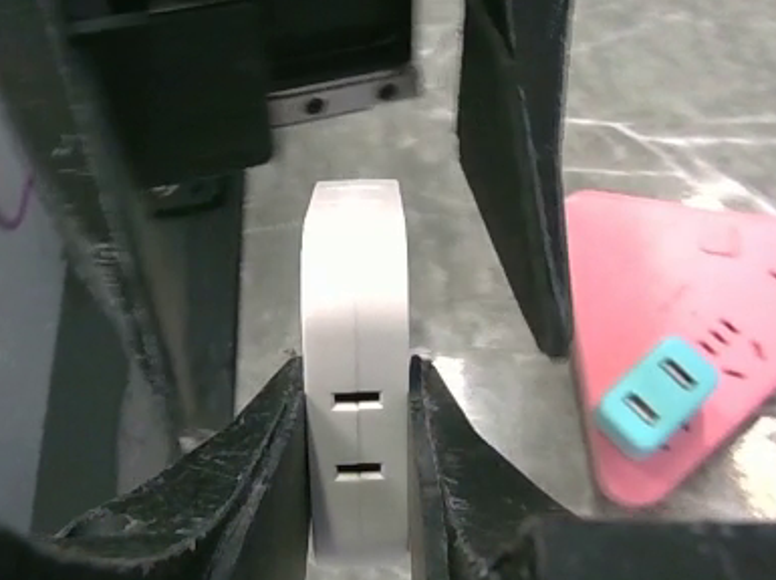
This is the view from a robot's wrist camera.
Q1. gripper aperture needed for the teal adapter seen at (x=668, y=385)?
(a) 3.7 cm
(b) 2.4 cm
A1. (b)

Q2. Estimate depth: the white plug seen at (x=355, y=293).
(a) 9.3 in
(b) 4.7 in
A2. (b)

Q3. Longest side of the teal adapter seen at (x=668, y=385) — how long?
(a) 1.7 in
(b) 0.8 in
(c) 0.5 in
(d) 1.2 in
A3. (a)

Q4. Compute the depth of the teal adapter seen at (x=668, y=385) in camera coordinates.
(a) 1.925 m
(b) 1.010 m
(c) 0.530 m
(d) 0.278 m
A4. (d)

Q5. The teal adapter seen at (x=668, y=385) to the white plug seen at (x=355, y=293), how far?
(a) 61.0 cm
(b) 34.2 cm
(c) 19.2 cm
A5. (c)

